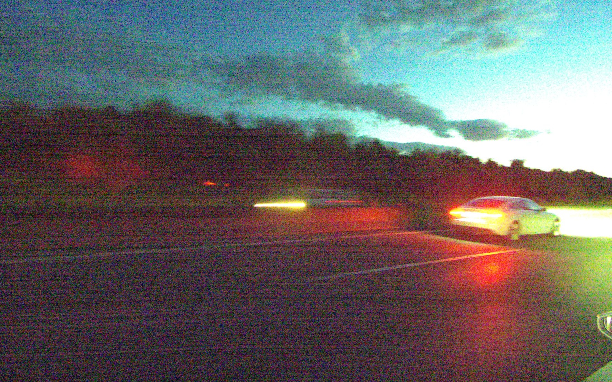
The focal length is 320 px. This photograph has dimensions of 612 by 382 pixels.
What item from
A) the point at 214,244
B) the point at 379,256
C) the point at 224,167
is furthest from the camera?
the point at 224,167

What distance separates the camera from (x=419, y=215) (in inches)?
349

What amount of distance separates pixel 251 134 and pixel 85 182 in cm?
2248

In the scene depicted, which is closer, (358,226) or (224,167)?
(358,226)

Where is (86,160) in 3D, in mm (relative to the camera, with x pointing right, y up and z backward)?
(-19696, 2611, -28661)

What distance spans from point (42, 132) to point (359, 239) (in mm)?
32195

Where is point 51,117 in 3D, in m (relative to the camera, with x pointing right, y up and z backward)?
(-27.12, 7.55, -34.04)

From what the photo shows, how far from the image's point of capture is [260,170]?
36.9 metres

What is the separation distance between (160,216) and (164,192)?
79.8ft

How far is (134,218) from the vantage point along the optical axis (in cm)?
837

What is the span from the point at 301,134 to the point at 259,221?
36831mm

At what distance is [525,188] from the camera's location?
6656cm

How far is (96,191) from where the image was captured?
2804 cm

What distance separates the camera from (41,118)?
110 feet

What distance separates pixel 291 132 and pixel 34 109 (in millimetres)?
32932

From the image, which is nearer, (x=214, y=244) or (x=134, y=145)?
(x=214, y=244)

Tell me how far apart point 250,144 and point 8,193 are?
75.6ft

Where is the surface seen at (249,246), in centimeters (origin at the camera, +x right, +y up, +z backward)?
(-143, -136, -805)

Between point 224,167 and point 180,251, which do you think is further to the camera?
point 224,167

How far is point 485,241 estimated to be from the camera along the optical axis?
388 inches

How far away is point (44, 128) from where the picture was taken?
29548mm

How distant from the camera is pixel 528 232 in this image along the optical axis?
40.6 feet

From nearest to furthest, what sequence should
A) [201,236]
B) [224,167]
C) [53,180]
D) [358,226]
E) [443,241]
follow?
[201,236], [443,241], [358,226], [53,180], [224,167]
